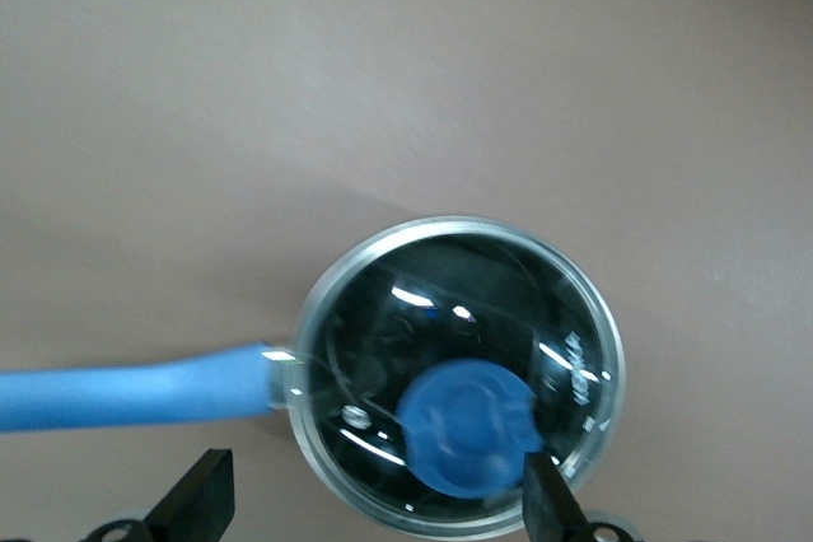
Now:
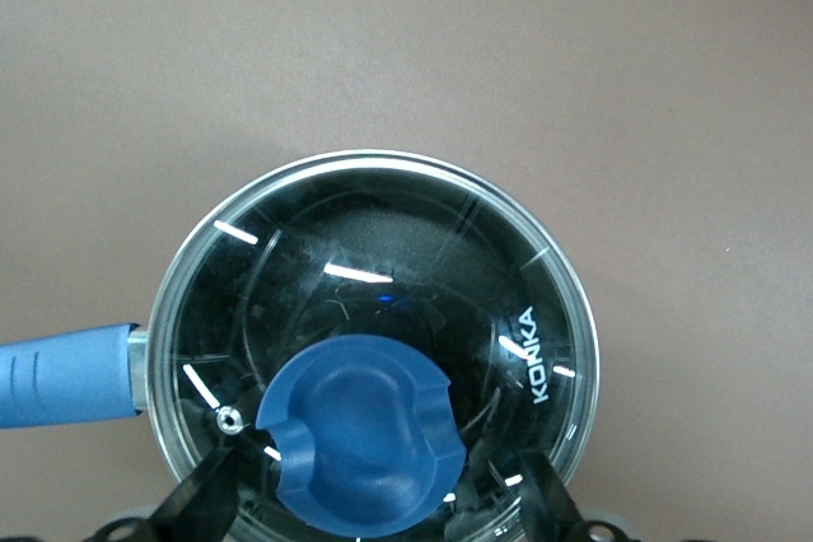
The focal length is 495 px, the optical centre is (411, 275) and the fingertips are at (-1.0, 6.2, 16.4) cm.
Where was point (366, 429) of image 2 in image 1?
[469, 424]
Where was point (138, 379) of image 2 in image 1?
[275, 386]
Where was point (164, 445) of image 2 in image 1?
[303, 436]
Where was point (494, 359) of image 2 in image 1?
[548, 370]
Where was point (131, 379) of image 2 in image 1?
[269, 386]
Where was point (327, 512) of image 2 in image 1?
[447, 481]
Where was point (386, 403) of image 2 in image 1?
[483, 407]
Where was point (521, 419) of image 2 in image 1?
[567, 412]
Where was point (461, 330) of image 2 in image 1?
[525, 350]
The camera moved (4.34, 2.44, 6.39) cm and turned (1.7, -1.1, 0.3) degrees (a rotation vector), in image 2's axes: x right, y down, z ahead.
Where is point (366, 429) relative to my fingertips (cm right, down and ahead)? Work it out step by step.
Match in image 1: (469, 424)
Lens distortion: small
Corrected for the turn = (469, 424) rotated by (-1.7, 1.1, -0.3) degrees = (480, 440)
Shift in x = 480 − 366 = 114 px
Pixels from centre = 480 − 411 = 69 px
Depth = (focal length × move right − pixels from centre × move ahead) ÷ shift = (495 × 4.34 − 69 × 6.39) ÷ 114 = (2148.3 − 440.91) ÷ 114 = 1707.39 ÷ 114 = 15.0 cm
Right of the camera = (x − centre x) × depth ÷ focal length = (366 − 411) × 15.0 ÷ 495 = -1.4 cm
Down from the camera = (y − centre y) × depth ÷ focal length = (429 − 275) × 15.0 ÷ 495 = 4.7 cm
From the fingertips = (right, down, depth) − fingertips = (-1.4, 4.7, 15.0) − (-1.0, 6.2, 16.4) = (-0.4, -1.5, -1.4) cm
Would closing now pinch that exact spot? maybe
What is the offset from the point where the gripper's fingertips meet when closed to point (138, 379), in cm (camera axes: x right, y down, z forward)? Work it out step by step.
Match in image 1: (275, 386)
Lens distortion: small
Corrected for the turn = (275, 386) rotated by (-1.7, 1.1, -0.3) degrees = (285, 402)
Shift in x = 285 − 138 = 147 px
Pixels from centre = 285 − 411 = -126 px
Depth = (focal length × move right − pixels from centre × move ahead) ÷ shift = (495 × 4.34 − (-126) × 6.39) ÷ 147 = (2148.3 − (-805.14)) ÷ 147 = 2953.44 ÷ 147 = 20.1 cm
Right of the camera = (x − centre x) × depth ÷ focal length = (138 − 411) × 20.1 ÷ 495 = -11.1 cm
Down from the camera = (y − centre y) × depth ÷ focal length = (379 − 275) × 20.1 ÷ 495 = 4.2 cm
From the fingertips = (right, down, depth) − fingertips = (-11.1, 4.2, 20.1) − (-1.0, 6.2, 16.4) = (-10.1, -2.0, 3.7) cm
Would closing now pinch that exact spot? no
